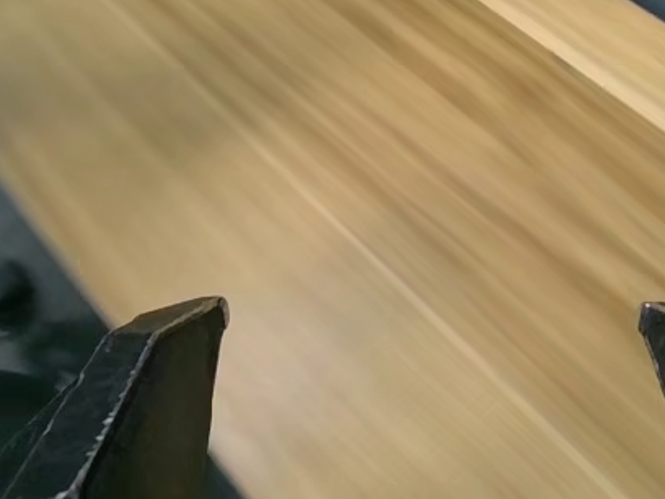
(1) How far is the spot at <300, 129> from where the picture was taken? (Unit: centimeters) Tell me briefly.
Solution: Approximately 29.7 centimetres.
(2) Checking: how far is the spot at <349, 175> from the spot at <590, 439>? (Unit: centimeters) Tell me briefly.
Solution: Somewhere around 14.6 centimetres.
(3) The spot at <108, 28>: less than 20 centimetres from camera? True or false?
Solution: false
